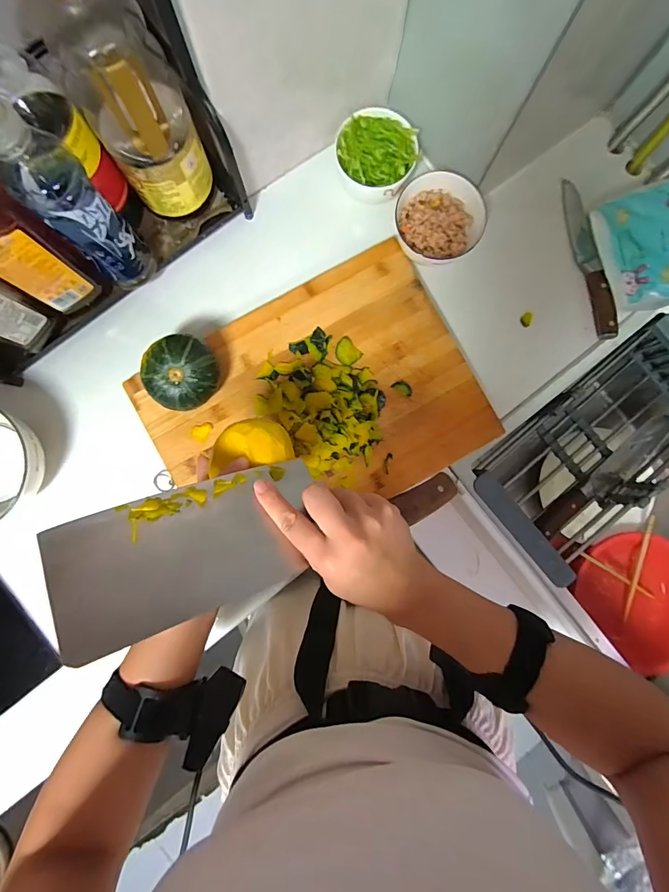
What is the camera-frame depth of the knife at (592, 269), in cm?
54.1
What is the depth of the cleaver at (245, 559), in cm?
30.3
